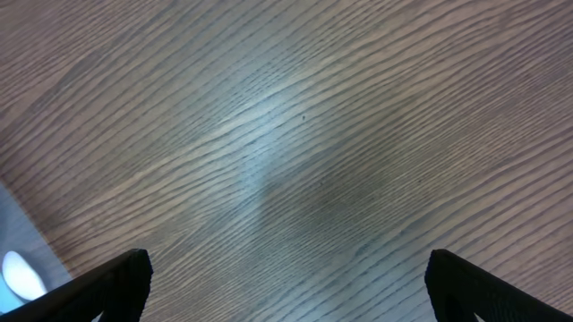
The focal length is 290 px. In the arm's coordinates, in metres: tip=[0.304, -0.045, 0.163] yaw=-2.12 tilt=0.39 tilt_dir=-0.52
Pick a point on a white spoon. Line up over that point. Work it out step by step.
White spoon: pixel (22, 278)
Going straight down, the gripper lands at: (287, 191)
Offset right in the picture ≈ -0.257 m
Offset up in the picture ≈ -0.091 m
Picture right, in the arm's axes = (cos(yaw), sin(yaw)) = (cos(-2.12), sin(-2.12)) = (-0.522, -0.853)
Picture up, in the arm's axes = (-sin(yaw), cos(yaw)) = (0.853, -0.522)
Move = offset right · picture right + offset up · picture up = -0.257 · (-0.522, -0.853) + (-0.091) · (0.853, -0.522) = (0.057, 0.267) m
Goal = tip + move = (0.304, -0.045) + (0.057, 0.267) = (0.361, 0.222) m
Length of the move = √(0.057² + 0.267²) = 0.273 m
Lined up to begin with (within 0.02 m)? 0.273 ≥ 0.02, so no
